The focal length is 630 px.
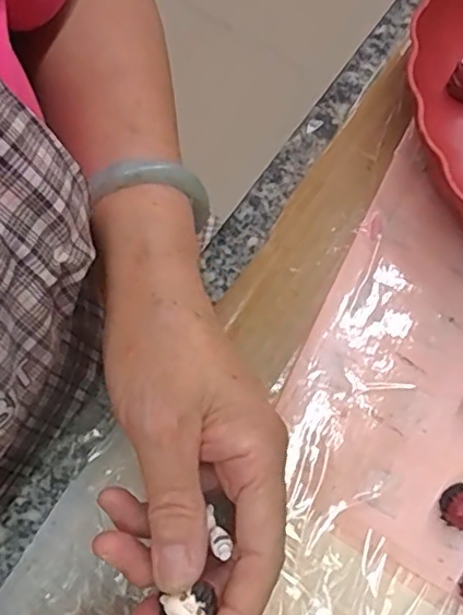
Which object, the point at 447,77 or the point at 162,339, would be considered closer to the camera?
the point at 162,339

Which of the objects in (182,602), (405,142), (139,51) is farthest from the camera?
(405,142)

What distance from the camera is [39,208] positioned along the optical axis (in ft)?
0.73

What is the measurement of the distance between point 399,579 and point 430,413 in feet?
0.26

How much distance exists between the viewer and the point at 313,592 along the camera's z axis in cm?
27.6

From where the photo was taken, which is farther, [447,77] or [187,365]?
[447,77]

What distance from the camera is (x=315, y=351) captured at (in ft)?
1.04

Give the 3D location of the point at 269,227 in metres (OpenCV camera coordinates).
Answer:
(0.021, -0.044, 0.349)

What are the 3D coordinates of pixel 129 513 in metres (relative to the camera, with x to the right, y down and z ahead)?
(-0.039, 0.078, 0.238)

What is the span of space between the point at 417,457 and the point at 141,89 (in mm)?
219

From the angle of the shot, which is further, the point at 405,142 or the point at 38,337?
the point at 405,142

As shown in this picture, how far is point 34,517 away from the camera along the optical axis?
0.30 metres

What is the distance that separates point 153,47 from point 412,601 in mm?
292

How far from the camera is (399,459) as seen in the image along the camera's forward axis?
0.30 m

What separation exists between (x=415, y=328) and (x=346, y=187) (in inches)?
3.50

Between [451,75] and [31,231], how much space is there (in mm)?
259

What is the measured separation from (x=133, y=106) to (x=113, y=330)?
116 mm

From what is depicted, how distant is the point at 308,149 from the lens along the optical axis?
1.206ft

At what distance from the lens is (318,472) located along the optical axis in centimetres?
29.5

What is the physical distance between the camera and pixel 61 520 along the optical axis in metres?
0.29

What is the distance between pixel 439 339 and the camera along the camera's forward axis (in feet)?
1.05

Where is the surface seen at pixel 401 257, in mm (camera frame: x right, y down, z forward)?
(91, -27, 338)

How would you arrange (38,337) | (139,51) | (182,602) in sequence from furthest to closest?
(139,51)
(38,337)
(182,602)
